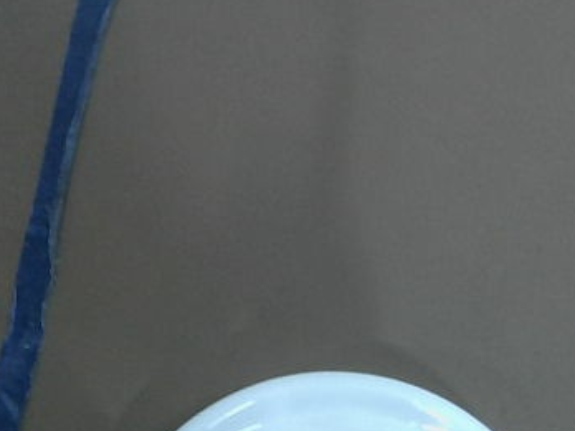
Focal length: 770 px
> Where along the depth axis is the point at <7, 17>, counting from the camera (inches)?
~7.4 inches
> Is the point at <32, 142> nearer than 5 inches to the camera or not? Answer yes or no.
no
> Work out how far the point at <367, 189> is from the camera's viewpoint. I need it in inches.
~7.4 inches
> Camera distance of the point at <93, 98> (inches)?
~7.4 inches
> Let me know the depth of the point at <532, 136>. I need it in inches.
~7.4 inches
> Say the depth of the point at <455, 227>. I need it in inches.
~7.4 inches
